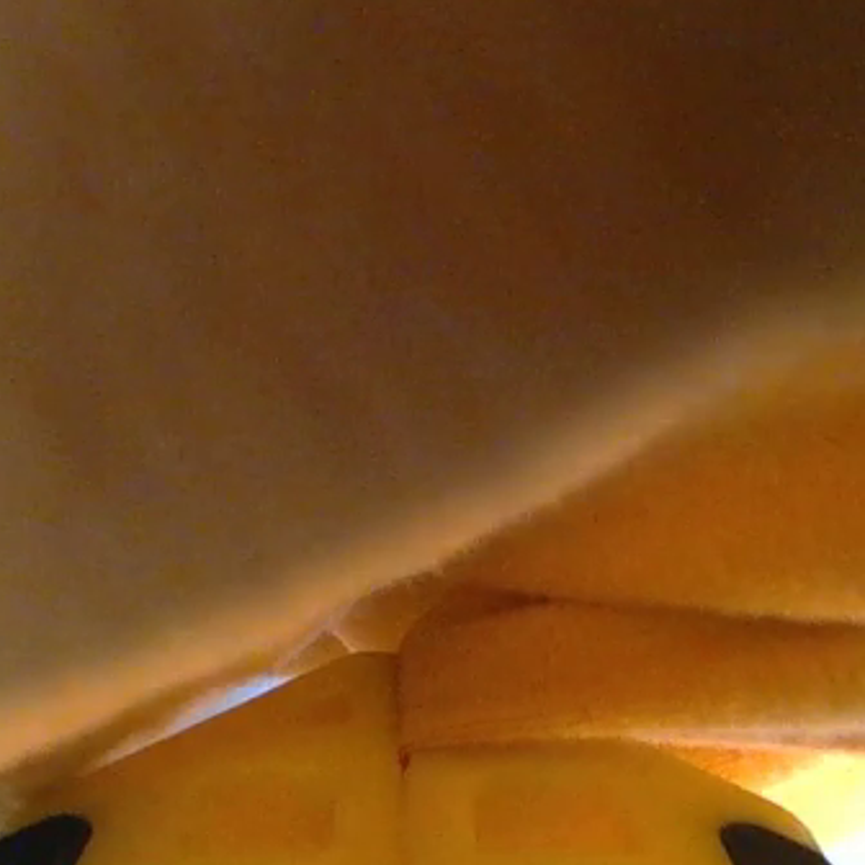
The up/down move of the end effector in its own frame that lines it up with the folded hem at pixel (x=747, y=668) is 2 cm up.
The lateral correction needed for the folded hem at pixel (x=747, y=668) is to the right.
